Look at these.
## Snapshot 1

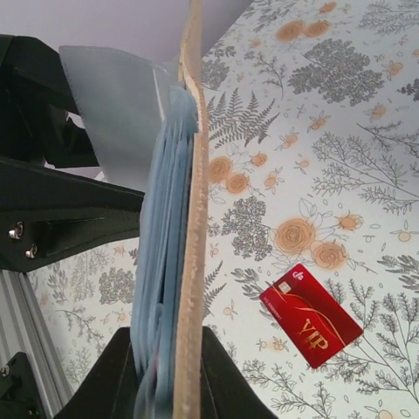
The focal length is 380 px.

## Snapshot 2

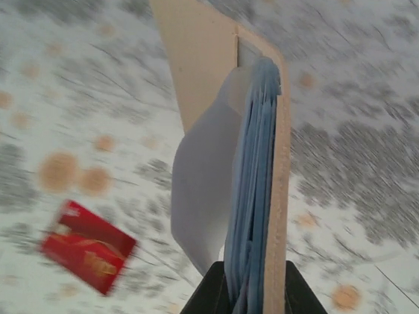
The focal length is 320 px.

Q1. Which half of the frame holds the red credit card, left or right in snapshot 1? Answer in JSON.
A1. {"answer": "right"}

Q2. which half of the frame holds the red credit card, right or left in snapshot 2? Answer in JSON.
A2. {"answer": "left"}

